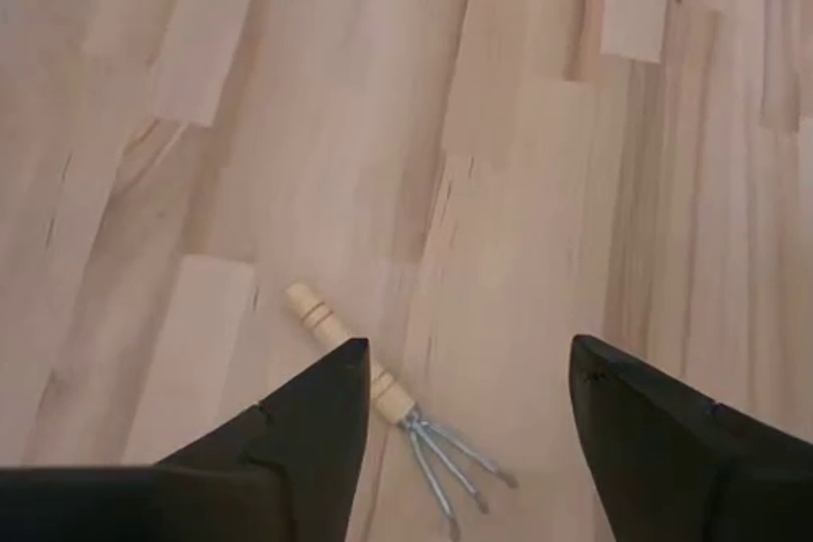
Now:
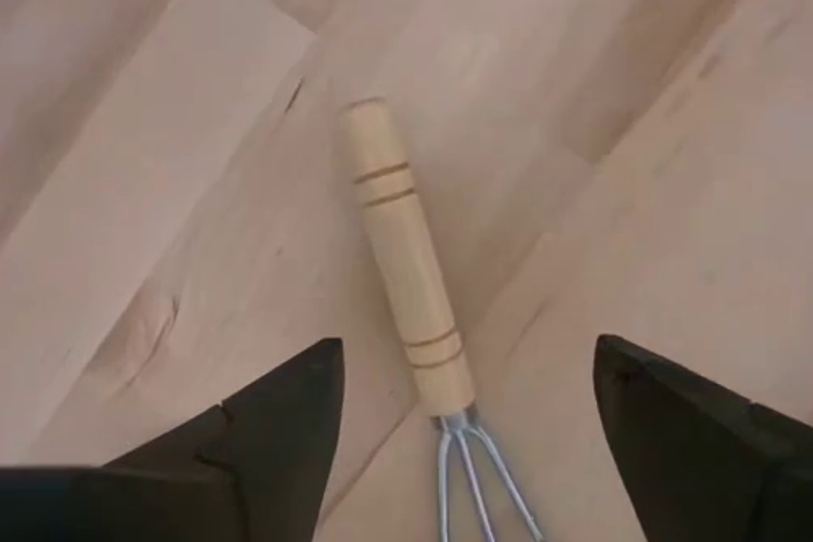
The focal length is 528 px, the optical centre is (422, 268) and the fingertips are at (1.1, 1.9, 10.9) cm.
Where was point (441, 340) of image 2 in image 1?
[380, 378]
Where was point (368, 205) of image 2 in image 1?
[313, 327]
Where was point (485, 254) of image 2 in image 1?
[384, 331]
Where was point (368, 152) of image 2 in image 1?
[303, 303]
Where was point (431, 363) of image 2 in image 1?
[380, 393]
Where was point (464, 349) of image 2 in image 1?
[396, 379]
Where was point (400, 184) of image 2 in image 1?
[324, 311]
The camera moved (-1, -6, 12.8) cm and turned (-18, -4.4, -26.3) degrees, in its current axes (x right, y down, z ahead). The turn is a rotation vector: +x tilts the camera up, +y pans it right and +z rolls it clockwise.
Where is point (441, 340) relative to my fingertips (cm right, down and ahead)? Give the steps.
Match in image 1: (380, 378)
Lens distortion: small
With the camera's turn undone = (380, 378) rotated by (18, 4.4, 26.3) degrees = (413, 195)
Shift in y = 195 - 340 = -145 px
Pixels from centre = 195 - 268 = -73 px
Depth = (focal length * move down - pixels from centre * move ahead) / shift = (528 * (-6) - (-73) * 12.8) / (-145) = (-3168 - (-934.4)) / (-145) = -2233.6 / (-145) = 15.4 cm
Right of the camera = (x - centre x) * depth / focal length = (441 - 422) * 15.4 / 528 = 0.6 cm
Down from the camera = (y - centre y) * depth / focal length = (340 - 268) * 15.4 / 528 = 2.1 cm
From the fingertips = (right, down, depth) - fingertips = (0.6, 2.1, 15.4) - (1.1, 1.9, 10.9) = (-0.5, 0.2, 4.5) cm
Is that point where the fingertips would close? no
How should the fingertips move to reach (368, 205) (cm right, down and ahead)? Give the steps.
Match in image 1: (313, 327)
Lens distortion: small
With the camera's turn undone = (313, 327) rotated by (18, 4.4, 26.3) degrees = (374, 119)
Shift in y = 119 - 205 = -86 px
Pixels from centre = 119 - 268 = -149 px
Depth = (focal length * move down - pixels from centre * move ahead) / shift = (528 * (-6) - (-149) * 12.8) / (-86) = (-3168 - (-1907.2)) / (-86) = -1260.8 / (-86) = 14.7 cm
Right of the camera = (x - centre x) * depth / focal length = (368 - 422) * 14.7 / 528 = -1.5 cm
Down from the camera = (y - centre y) * depth / focal length = (205 - 268) * 14.7 / 528 = -1.8 cm
From the fingertips = (right, down, depth) - fingertips = (-1.5, -1.8, 14.7) - (1.1, 1.9, 10.9) = (-2.6, -3.7, 3.8) cm
Is that point where the fingertips would close? no
